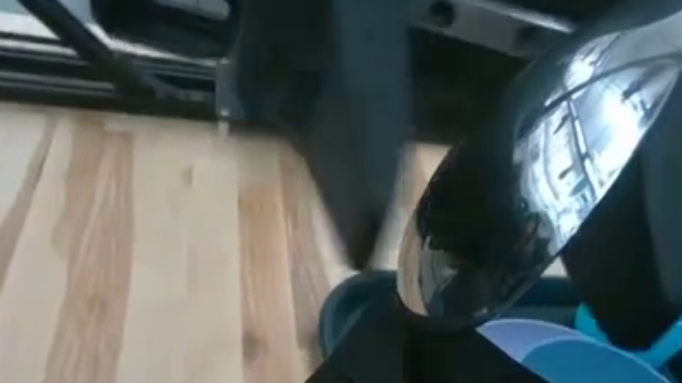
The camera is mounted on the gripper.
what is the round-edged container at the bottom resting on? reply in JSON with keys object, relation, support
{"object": "container", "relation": "on", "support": "wooden surface"}
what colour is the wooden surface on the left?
It's light tan with darker brown streaks.
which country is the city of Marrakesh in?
Morocco
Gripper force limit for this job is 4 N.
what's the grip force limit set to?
4 N
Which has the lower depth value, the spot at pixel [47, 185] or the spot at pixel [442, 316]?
Pretty sure it's the spot at pixel [442, 316].
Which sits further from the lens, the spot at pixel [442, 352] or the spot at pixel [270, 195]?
The spot at pixel [270, 195], by depth.
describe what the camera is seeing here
A close view of a shiny, reflective object and dark gripper parts above a wooden surface, with a dark teal container and some rounded pastel items at the lower right.
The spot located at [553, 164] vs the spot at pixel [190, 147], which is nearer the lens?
Closer: the spot located at [553, 164]
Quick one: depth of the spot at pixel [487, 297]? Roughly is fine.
About 8 cm from the camera.
